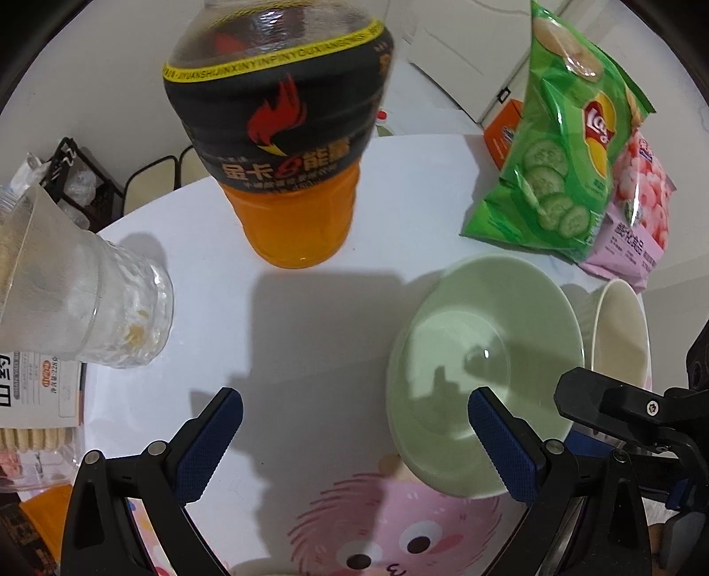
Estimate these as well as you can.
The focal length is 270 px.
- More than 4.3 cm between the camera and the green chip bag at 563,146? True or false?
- true
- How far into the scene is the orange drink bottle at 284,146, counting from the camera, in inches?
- 2.3 in
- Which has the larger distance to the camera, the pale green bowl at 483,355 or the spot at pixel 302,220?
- the pale green bowl at 483,355
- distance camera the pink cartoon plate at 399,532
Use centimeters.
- 14.4 cm
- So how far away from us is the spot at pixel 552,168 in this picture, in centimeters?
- 11.1 cm
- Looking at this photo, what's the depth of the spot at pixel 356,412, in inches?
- 6.1 in
